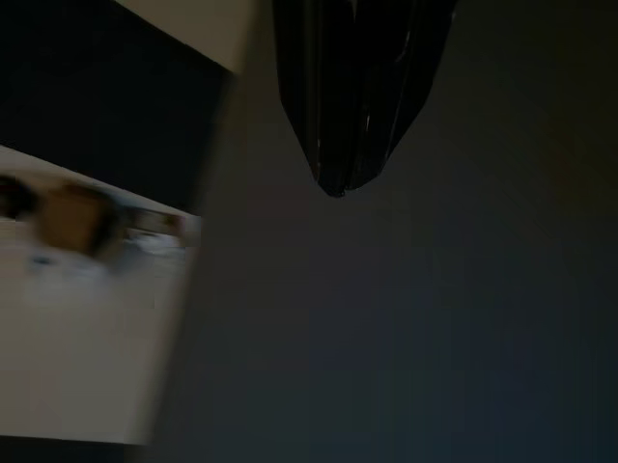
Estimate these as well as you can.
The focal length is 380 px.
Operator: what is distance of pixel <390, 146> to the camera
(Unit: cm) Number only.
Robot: 8.4
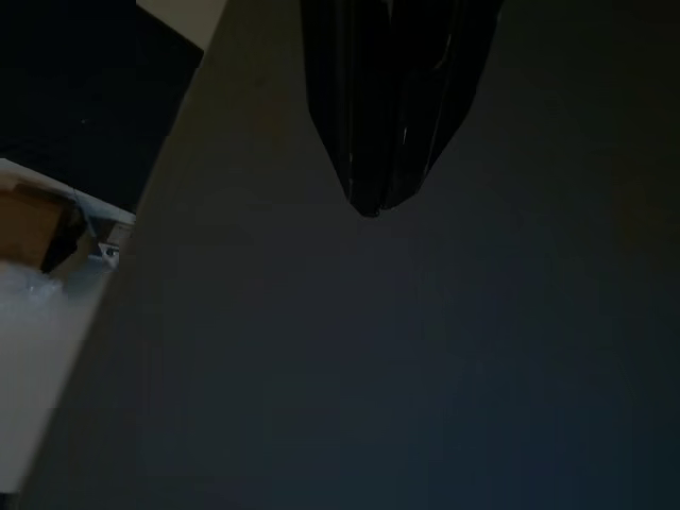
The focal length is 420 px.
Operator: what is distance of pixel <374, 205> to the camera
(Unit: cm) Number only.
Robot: 8.7
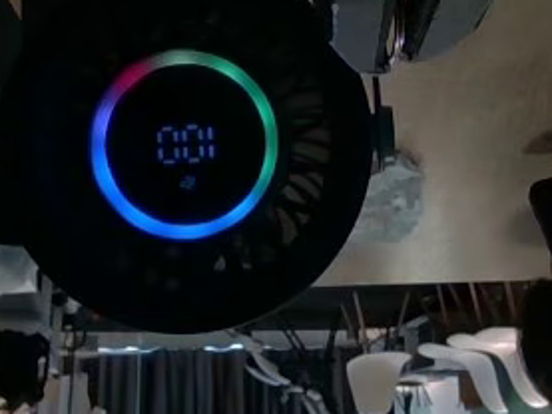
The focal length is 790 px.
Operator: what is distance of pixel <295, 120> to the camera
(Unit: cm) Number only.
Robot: 26.5
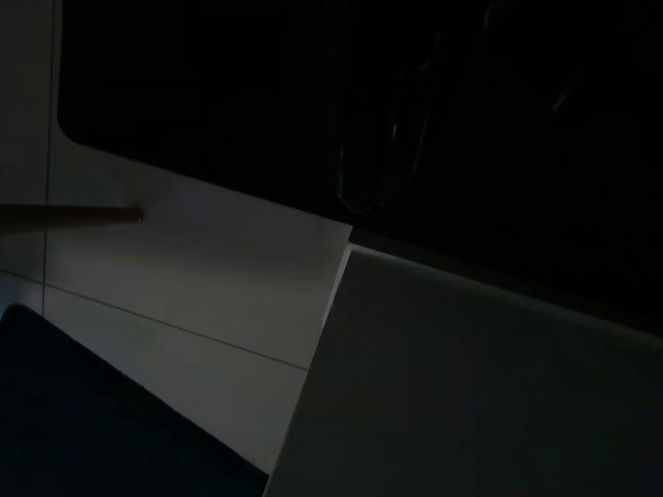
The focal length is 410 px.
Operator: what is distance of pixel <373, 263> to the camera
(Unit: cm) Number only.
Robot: 53.0
